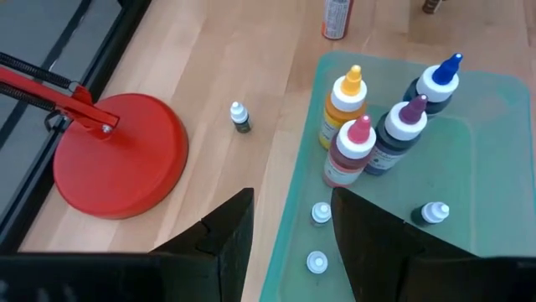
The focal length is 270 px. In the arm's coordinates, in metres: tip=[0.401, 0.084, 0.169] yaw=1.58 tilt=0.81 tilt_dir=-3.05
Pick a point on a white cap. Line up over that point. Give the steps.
White cap: at (316, 259)
Where the gripper would land: (297, 251)
Gap right in the picture ≈ 0.017 m
Gap up in the picture ≈ -0.011 m
Picture right, in the arm's axes = (cos(yaw), sin(yaw)) = (cos(1.58), sin(1.58)) = (-0.009, 1.000)
Picture up, in the arm's axes = (-sin(yaw), cos(yaw)) = (-1.000, -0.009)
Move = gap right · picture right + gap up · picture up = 0.017 · (-0.009, 1.000) + (-0.011) · (-1.000, -0.009) = (0.011, 0.017) m
New position = tip + move = (0.401, 0.084) + (0.011, 0.017) = (0.412, 0.101) m
Distance to move = √(0.011² + 0.017²) = 0.02025 m
Already lined up (within 0.02 m)? 0.02025 ≥ 0.02, so no
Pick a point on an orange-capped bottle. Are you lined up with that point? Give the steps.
Orange-capped bottle: at (345, 107)
Where the gripper would land: (297, 251)
Gap right in the picture ≈ 0.044 m
Gap up in the picture ≈ 0.099 m
Picture right, in the arm's axes = (cos(yaw), sin(yaw)) = (cos(1.58), sin(1.58)) = (-0.009, 1.000)
Picture up, in the arm's axes = (-sin(yaw), cos(yaw)) = (-1.000, -0.009)
Move = gap right · picture right + gap up · picture up = 0.044 · (-0.009, 1.000) + 0.099 · (-1.000, -0.009) = (-0.099, 0.043) m
New position = tip + move = (0.401, 0.084) + (-0.099, 0.043) = (0.302, 0.127) m
Distance to move = √((-0.099)² + 0.043²) = 0.108 m
Lined up (within 0.02 m)? 0.108 ≥ 0.02, so no
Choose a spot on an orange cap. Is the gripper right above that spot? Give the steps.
Orange cap: at (350, 87)
Where the gripper would land: (297, 251)
Gap right in the picture ≈ 0.046 m
Gap up in the picture ≈ 0.107 m
Picture right, in the arm's axes = (cos(yaw), sin(yaw)) = (cos(1.58), sin(1.58)) = (-0.009, 1.000)
Picture up, in the arm's axes = (-sin(yaw), cos(yaw)) = (-1.000, -0.009)
Move = gap right · picture right + gap up · picture up = 0.046 · (-0.009, 1.000) + 0.107 · (-1.000, -0.009) = (-0.107, 0.045) m
New position = tip + move = (0.401, 0.084) + (-0.107, 0.045) = (0.294, 0.129) m
Distance to move = √((-0.107)² + 0.045²) = 0.116 m
Lined up (within 0.02 m)? 0.116 ≥ 0.02, so no
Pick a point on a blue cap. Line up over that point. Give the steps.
Blue cap: at (444, 74)
Where the gripper would land: (297, 251)
Gap right in the picture ≈ 0.119 m
Gap up in the picture ≈ 0.115 m
Picture right, in the arm's axes = (cos(yaw), sin(yaw)) = (cos(1.58), sin(1.58)) = (-0.009, 1.000)
Picture up, in the arm's axes = (-sin(yaw), cos(yaw)) = (-1.000, -0.009)
Move = gap right · picture right + gap up · picture up = 0.119 · (-0.009, 1.000) + 0.115 · (-1.000, -0.009) = (-0.116, 0.118) m
New position = tip + move = (0.401, 0.084) + (-0.116, 0.118) = (0.285, 0.202) m
Distance to move = √((-0.116)² + 0.118²) = 0.165 m
Already lined up (within 0.02 m)? 0.165 ≥ 0.02, so no
